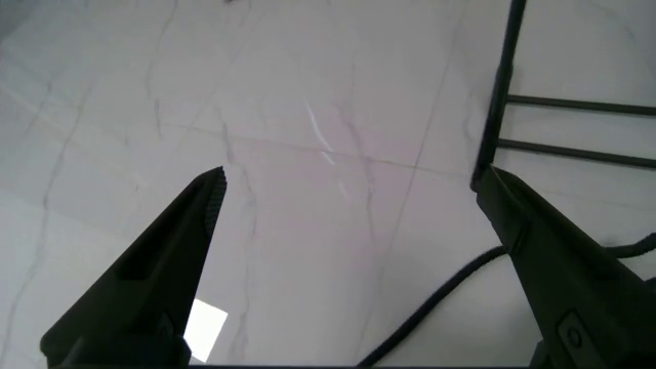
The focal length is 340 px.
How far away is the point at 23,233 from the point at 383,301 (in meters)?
1.242

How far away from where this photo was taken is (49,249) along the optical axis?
3.524 feet

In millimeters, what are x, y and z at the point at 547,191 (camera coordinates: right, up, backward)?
(496, -12, -737)

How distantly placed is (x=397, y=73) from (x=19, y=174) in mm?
1472

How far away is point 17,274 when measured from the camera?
106.1cm

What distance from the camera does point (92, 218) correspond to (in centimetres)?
108.7

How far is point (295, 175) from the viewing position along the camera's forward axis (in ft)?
3.117

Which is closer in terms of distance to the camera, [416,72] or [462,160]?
[462,160]

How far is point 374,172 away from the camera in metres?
0.885

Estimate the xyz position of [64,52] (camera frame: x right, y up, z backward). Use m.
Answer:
(-1.323, 0.676, -1.672)

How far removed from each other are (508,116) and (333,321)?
2.194 ft

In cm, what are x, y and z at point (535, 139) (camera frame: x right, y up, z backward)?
(51.0, 11.2, -80.3)

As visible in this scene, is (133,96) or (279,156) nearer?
(279,156)

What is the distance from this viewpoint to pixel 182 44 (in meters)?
1.428

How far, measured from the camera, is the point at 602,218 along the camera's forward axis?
68.3 centimetres

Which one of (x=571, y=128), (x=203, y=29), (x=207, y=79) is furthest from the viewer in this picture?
(x=203, y=29)

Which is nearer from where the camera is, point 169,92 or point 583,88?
point 583,88

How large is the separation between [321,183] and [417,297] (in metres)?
0.379

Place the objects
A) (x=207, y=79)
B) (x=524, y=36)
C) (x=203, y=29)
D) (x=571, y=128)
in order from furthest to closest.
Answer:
(x=203, y=29) → (x=207, y=79) → (x=524, y=36) → (x=571, y=128)

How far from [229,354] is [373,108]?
2.469ft

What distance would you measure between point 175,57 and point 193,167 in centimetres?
61.6

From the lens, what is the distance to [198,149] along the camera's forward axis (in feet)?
3.631

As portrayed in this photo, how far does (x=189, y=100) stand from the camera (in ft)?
4.060
